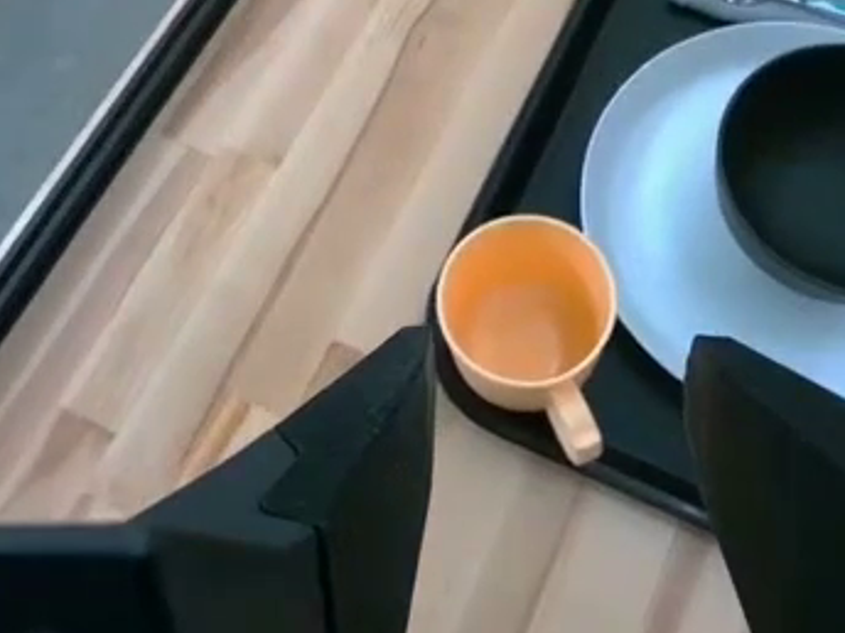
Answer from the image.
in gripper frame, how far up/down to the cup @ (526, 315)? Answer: down 14.9 centimeters
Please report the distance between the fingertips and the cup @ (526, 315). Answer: 34.6 centimeters
